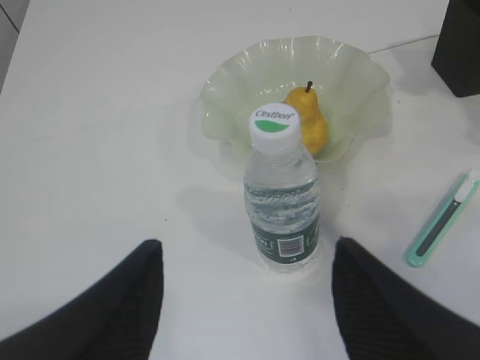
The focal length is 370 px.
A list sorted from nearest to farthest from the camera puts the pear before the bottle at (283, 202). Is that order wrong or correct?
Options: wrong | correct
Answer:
wrong
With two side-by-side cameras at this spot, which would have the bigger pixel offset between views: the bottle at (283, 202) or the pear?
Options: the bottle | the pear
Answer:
the bottle
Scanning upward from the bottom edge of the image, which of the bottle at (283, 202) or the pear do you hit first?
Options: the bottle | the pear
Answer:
the bottle
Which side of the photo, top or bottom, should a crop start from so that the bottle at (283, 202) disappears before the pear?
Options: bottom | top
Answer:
bottom
